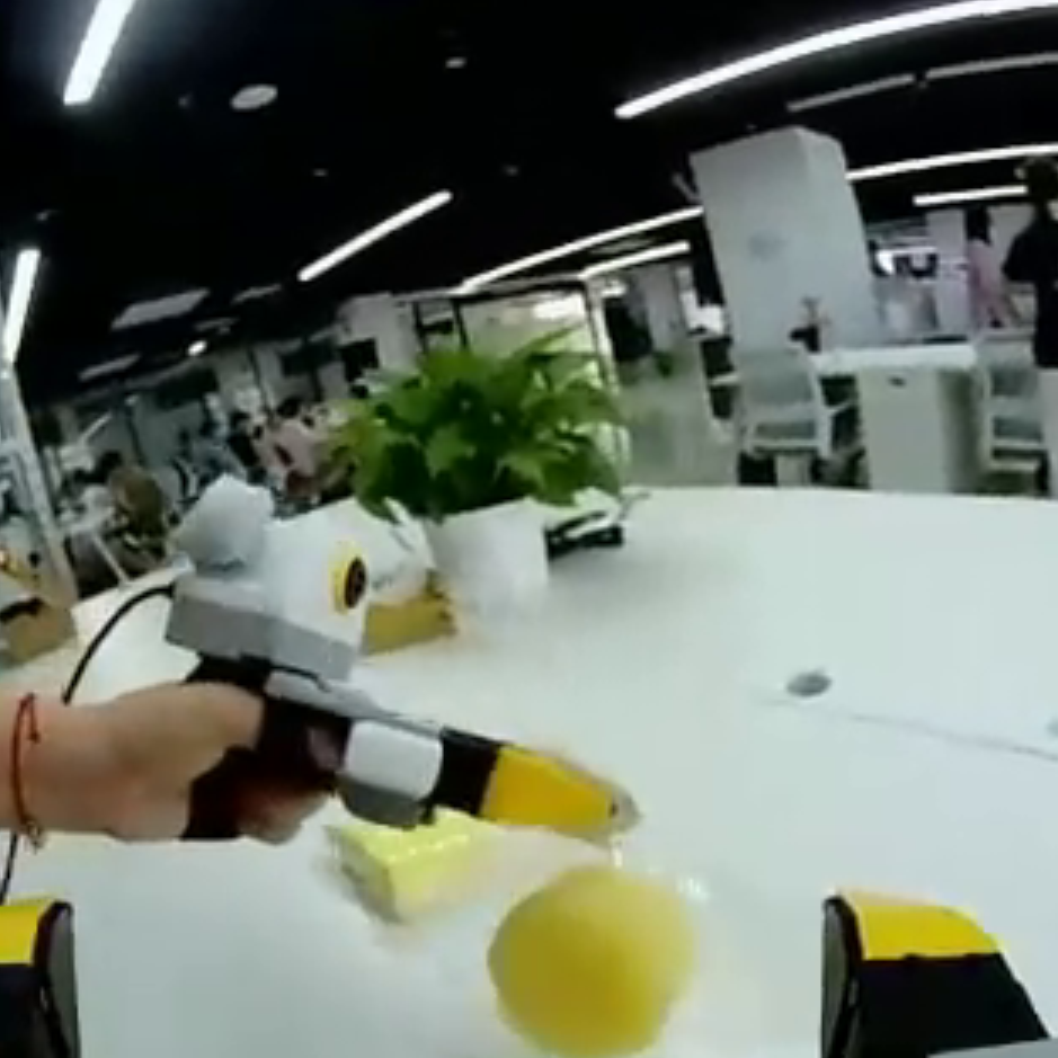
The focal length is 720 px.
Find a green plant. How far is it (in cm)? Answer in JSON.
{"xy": [478, 430], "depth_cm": 79.4}
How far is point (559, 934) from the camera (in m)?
0.24
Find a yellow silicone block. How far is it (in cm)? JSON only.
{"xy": [410, 870], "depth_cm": 39.2}
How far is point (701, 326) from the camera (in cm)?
489.9
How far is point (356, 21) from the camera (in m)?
2.36
